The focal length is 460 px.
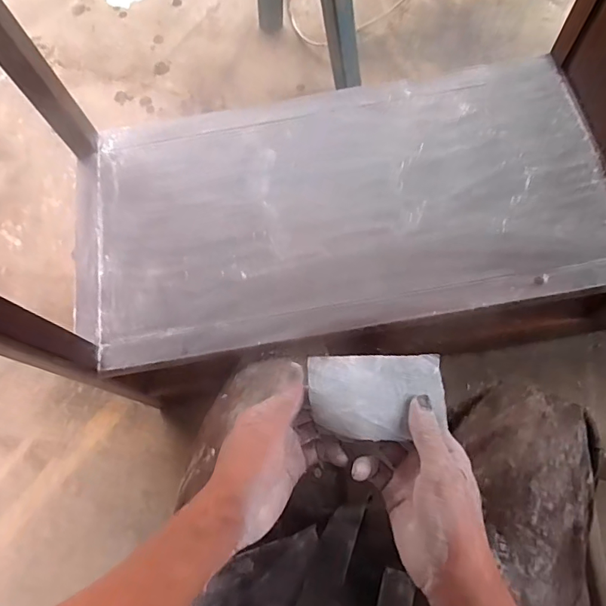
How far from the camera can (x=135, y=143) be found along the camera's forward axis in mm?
647

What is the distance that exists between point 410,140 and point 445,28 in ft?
2.043

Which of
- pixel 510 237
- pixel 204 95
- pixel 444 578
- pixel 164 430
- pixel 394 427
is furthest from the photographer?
pixel 204 95

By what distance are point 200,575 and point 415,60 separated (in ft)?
3.472

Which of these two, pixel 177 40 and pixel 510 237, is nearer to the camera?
pixel 510 237

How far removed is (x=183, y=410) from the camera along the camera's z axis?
30.96 inches

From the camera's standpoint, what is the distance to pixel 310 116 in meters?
0.641

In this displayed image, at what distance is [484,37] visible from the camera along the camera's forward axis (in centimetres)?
110.5

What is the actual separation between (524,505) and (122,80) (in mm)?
1117

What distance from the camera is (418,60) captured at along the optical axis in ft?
3.377

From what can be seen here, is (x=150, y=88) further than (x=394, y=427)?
Yes

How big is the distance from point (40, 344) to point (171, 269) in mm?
185

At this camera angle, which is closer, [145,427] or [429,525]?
[429,525]

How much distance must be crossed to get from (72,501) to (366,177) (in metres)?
0.694

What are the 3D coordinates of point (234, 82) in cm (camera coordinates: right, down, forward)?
(-15.3, -49.4, 104.2)

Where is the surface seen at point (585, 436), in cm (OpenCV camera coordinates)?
(28.7, 13.6, 47.3)

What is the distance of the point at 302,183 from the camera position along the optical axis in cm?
60.9

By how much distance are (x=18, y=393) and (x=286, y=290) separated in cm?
59.9

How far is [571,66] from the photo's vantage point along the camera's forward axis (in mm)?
626

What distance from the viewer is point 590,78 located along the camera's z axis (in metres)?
0.597

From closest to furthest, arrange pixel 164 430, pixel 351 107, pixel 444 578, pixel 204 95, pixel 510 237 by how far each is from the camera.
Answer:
pixel 444 578, pixel 510 237, pixel 351 107, pixel 164 430, pixel 204 95

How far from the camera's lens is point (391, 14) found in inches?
42.67

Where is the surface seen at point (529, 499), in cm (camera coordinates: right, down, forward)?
(20.9, 18.2, 43.0)
